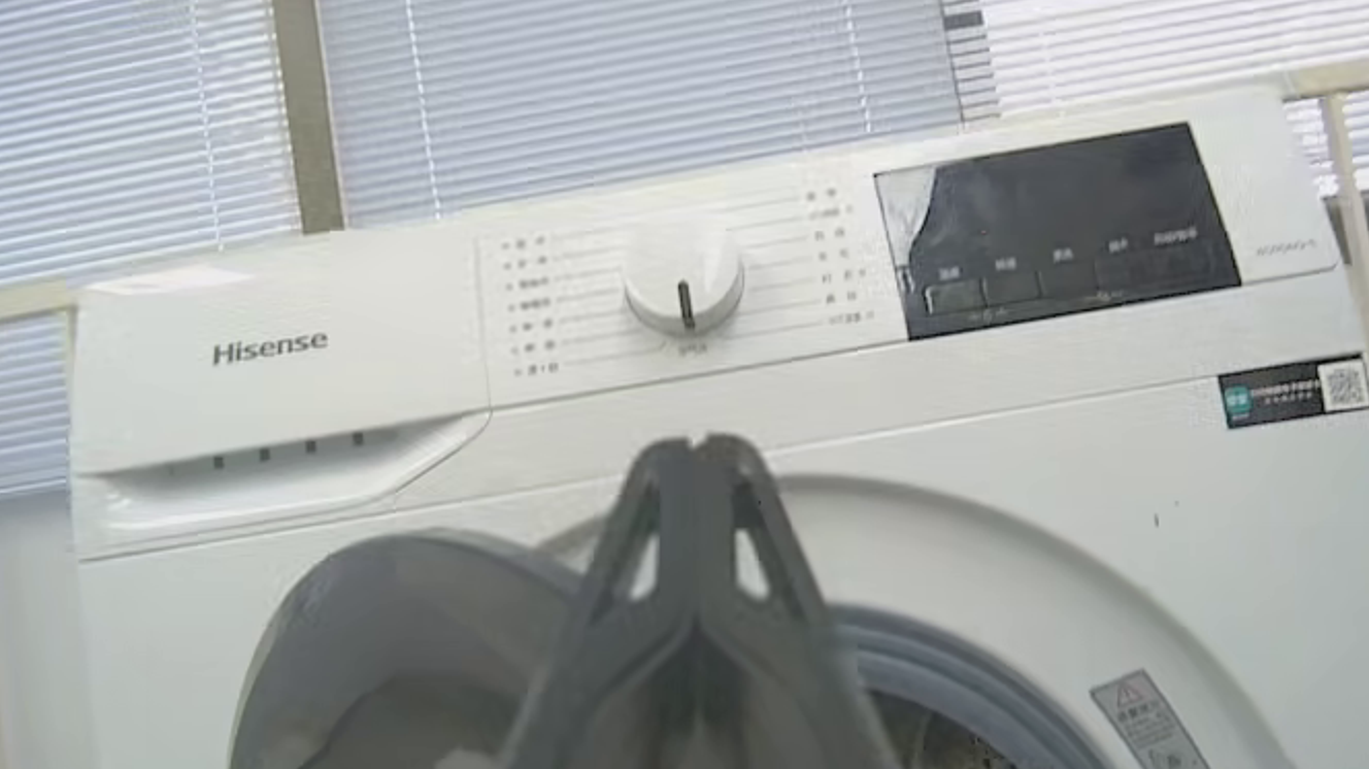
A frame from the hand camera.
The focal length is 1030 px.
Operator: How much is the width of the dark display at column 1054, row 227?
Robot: 3.1 in.
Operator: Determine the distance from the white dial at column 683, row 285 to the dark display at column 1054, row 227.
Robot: 6.5 in.
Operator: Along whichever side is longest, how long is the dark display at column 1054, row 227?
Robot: 5.6 in.
